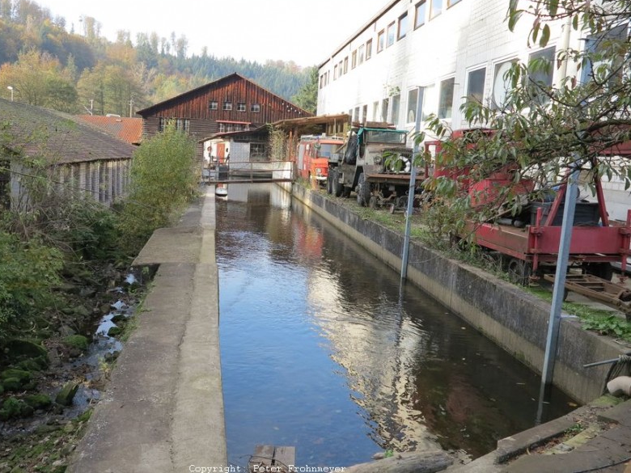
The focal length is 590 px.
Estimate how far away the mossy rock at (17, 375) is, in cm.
671.5
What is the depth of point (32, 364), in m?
7.109
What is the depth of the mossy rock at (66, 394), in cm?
632.0
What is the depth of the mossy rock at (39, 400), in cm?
618.4
